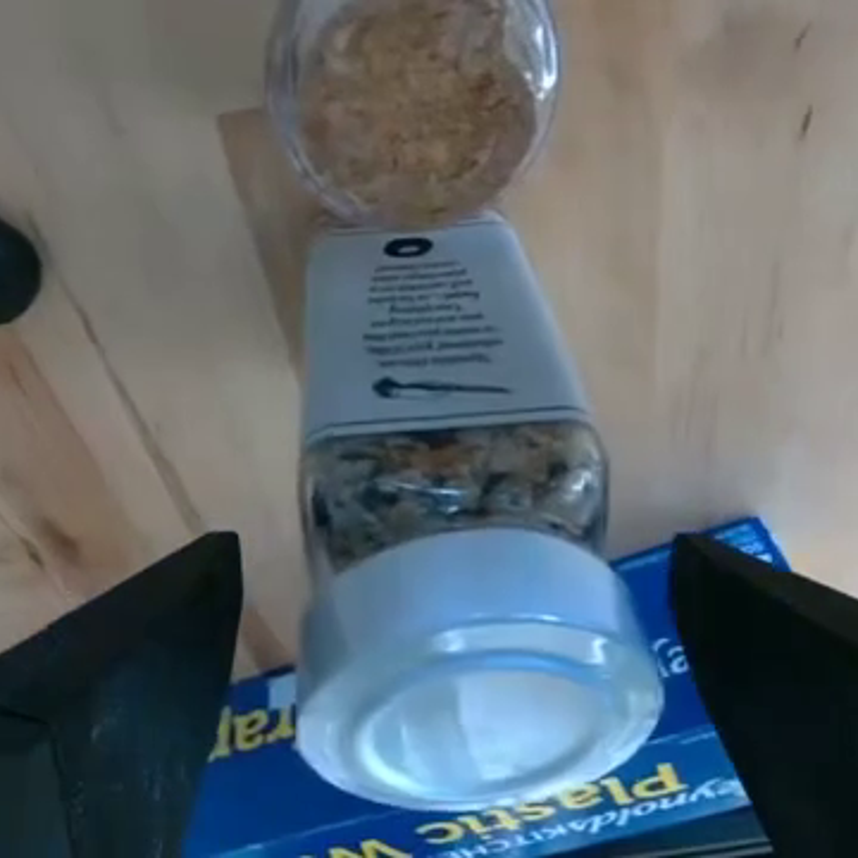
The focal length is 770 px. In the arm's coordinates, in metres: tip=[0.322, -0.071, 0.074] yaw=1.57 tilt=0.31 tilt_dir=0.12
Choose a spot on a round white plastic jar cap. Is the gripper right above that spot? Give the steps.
Round white plastic jar cap: pixel (480, 689)
Going straight down, the gripper lands at: (459, 562)
Error right in the picture ≈ -0.001 m
Error up in the picture ≈ 0.008 m (measured parallel to the ground, though from here the point appears below the landing spot)
Picture right, in the arm's axes = (cos(yaw), sin(yaw)) = (cos(1.57), sin(1.57)) = (0.001, 1.000)
Picture up, in the arm's axes = (-sin(yaw), cos(yaw)) = (-1.000, 0.001)
Move = error right × picture right + error up × picture up = -0.001 × (0.001, 1.000) + 0.008 × (-1.000, 0.001) = (-0.008, -0.001) m
Target = tip + move = (0.322, -0.071) + (-0.008, -0.001) = (0.314, -0.072) m
Distance to move = √((-0.008)² + (-0.001)²) = 0.008 m
Lined up (within 0.02 m)? 0.008 < 0.02, so yes
